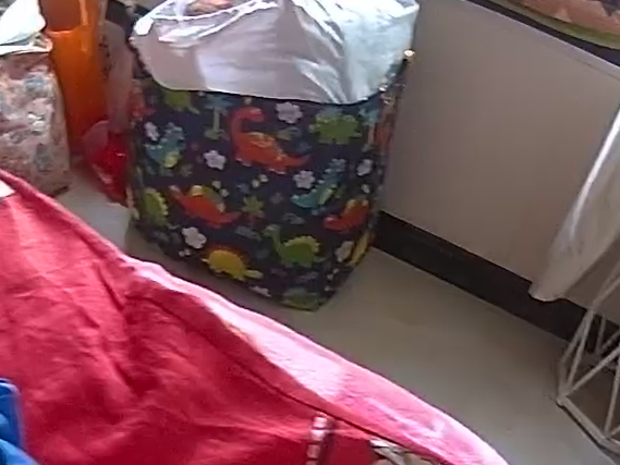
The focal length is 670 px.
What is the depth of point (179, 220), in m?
1.270
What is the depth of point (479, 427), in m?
1.209
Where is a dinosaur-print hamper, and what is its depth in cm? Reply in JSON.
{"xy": [257, 190], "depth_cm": 117.3}
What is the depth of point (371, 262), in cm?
156.3
